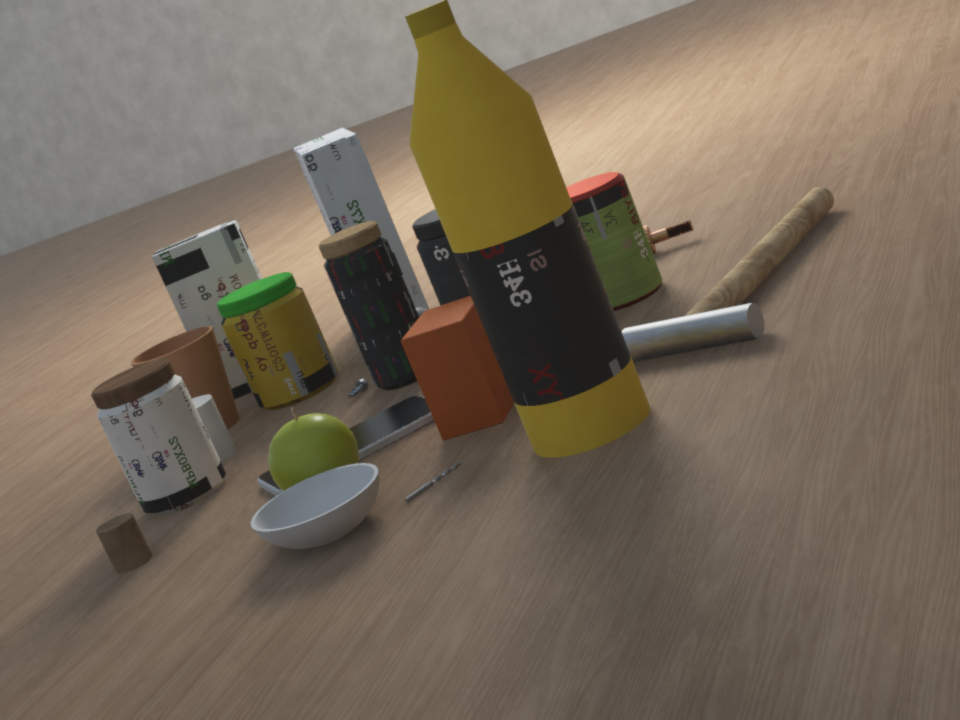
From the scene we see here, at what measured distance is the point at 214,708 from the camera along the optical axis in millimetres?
838

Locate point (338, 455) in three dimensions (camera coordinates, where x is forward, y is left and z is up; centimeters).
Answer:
(109.6, 10.5, -7.1)

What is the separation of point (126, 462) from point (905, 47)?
1286 mm

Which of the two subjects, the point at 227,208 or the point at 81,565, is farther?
the point at 227,208

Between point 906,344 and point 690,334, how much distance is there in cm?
18.7

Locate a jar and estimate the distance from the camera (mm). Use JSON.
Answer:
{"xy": [158, 437], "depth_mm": 1225}

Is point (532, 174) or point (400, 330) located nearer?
point (532, 174)

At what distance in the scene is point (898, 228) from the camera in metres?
1.21

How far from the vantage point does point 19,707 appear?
95.8cm

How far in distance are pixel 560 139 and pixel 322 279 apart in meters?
0.60

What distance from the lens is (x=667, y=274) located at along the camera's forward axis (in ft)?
4.47

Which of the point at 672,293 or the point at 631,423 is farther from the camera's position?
the point at 672,293

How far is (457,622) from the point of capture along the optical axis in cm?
82.1

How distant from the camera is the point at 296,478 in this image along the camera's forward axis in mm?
1093

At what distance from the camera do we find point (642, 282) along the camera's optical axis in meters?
1.30

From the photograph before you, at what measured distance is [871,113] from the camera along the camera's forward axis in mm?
1691

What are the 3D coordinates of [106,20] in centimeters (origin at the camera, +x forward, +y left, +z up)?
(463.7, 117.7, 107.0)

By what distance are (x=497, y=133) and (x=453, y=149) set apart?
3.0 cm
